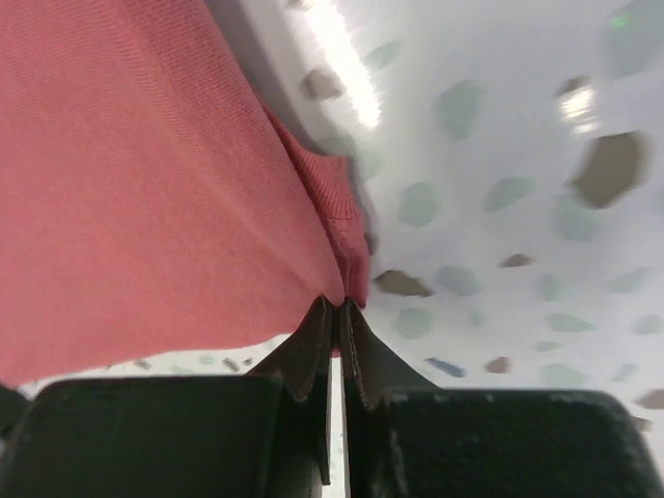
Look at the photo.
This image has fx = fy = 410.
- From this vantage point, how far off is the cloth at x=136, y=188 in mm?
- Roughly 137 millimeters.
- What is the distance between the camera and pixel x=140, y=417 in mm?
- Pixel x=140, y=417 sits about 32 millimeters away.
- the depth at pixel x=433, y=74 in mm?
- 99 millimeters from the camera.
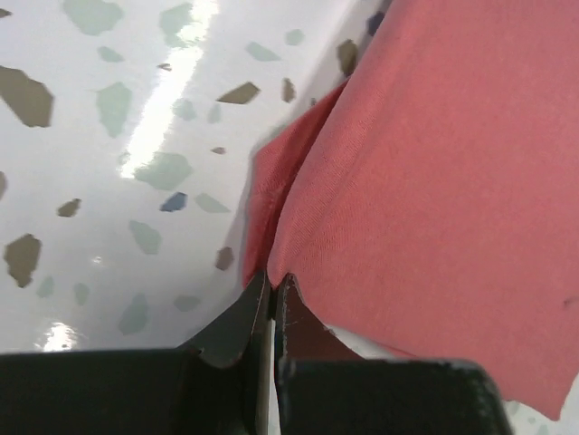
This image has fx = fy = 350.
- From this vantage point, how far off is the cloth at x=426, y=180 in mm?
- Roughly 176 millimeters.
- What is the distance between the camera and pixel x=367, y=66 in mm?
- Pixel x=367, y=66 sits about 149 millimeters away.
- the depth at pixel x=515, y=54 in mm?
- 185 millimeters from the camera.
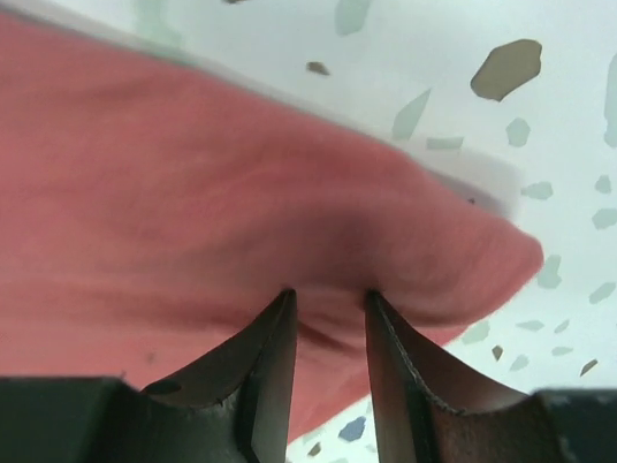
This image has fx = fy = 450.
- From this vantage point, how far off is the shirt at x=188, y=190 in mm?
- Roughly 122 millimeters.
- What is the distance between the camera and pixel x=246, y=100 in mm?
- Pixel x=246, y=100 sits about 109 millimeters away.
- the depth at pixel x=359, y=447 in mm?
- 227 millimeters from the camera.
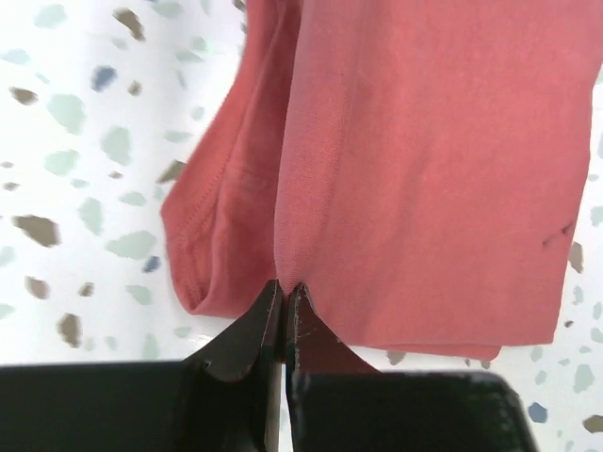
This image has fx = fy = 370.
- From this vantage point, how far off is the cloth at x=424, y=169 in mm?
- Roughly 218 millimeters.
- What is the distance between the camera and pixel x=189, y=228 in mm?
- Pixel x=189, y=228 sits about 206 millimeters away.
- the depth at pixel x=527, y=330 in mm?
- 236 millimeters from the camera.
